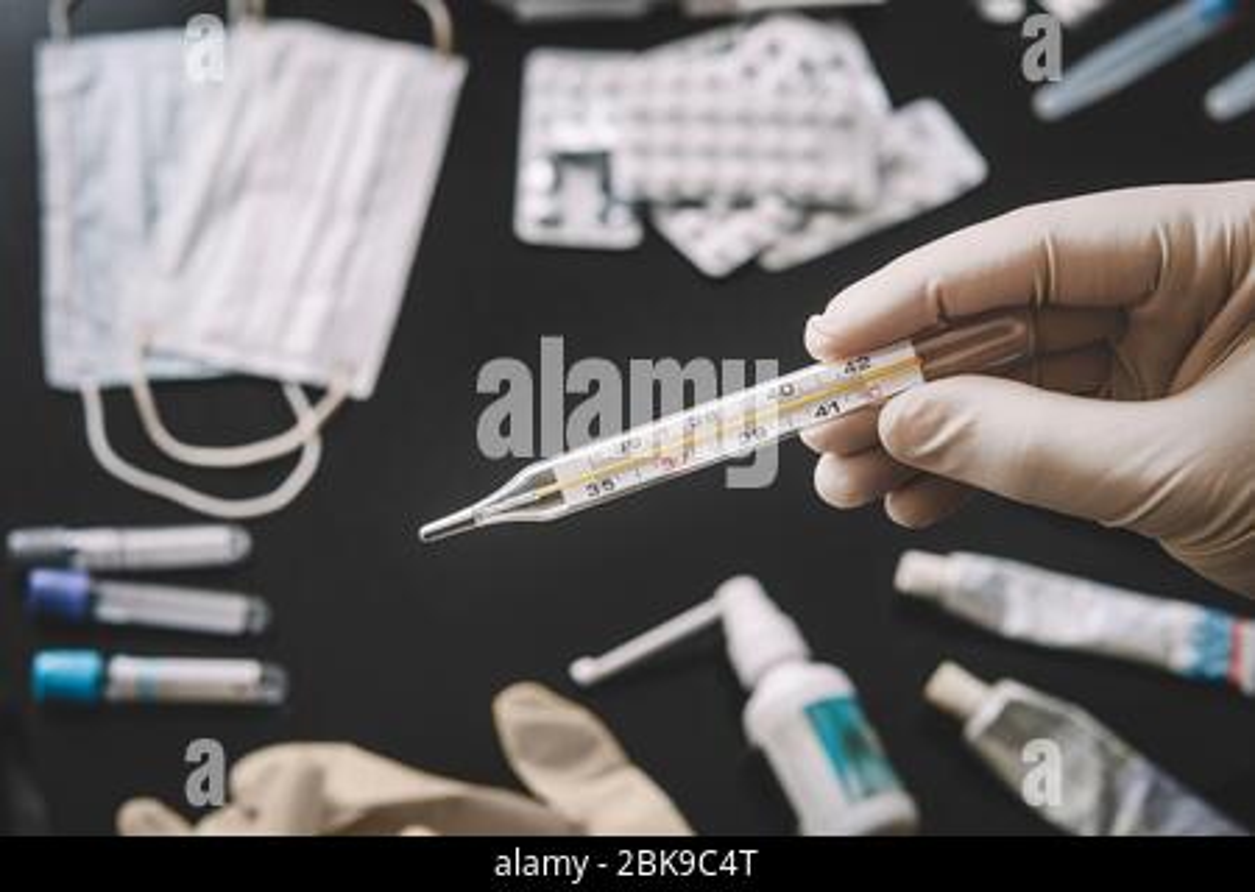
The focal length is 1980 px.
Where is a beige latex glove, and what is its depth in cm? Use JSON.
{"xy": [419, 793], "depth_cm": 65.3}
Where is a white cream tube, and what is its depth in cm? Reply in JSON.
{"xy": [1069, 762], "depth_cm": 65.8}
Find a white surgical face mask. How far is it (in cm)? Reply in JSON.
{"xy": [107, 190], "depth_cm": 72.4}
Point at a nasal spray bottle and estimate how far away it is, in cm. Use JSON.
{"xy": [787, 714], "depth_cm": 64.7}
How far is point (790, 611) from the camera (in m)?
0.677
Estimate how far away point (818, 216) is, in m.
0.717
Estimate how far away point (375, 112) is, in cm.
73.8
